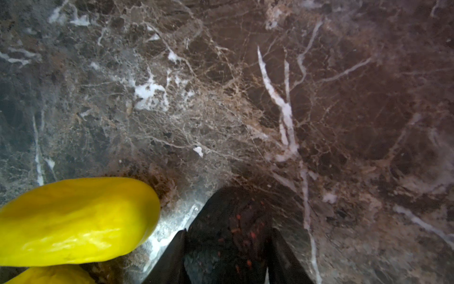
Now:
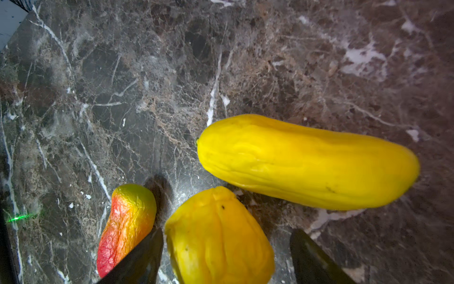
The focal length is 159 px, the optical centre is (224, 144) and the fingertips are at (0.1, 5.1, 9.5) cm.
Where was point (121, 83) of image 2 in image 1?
out of view
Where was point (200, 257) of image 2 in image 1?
out of view
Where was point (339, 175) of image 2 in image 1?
[65, 247]
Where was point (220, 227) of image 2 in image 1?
out of view
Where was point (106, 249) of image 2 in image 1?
out of view
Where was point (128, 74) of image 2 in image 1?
out of view
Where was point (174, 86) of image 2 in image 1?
out of view
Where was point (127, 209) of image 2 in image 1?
out of view
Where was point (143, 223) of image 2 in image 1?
out of view
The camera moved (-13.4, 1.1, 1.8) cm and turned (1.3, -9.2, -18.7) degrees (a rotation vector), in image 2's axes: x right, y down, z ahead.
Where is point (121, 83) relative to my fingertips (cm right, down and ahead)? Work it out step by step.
Match in image 1: out of view, so can't triangulate
Depth by eye ≈ 19.4 cm
Right of the camera ≈ -12.6 cm
Down from the camera ≈ -6.9 cm
From the fingertips = (right, down, depth) − fingertips = (-12.6, -6.9, 19.4) − (0.1, 5.1, 9.5) = (-12.7, -12.0, 9.9) cm
Between the fingers? no
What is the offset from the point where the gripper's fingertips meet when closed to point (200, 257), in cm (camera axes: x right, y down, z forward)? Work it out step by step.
Match in image 1: out of view, so can't triangulate
Depth by eye ≈ 8.3 cm
Right of the camera ≈ -1.3 cm
Down from the camera ≈ 5.5 cm
From the fingertips = (right, down, depth) − fingertips = (-1.3, 5.5, 8.3) − (0.1, 5.1, 9.5) = (-1.4, 0.4, -1.2) cm
Between the fingers? yes
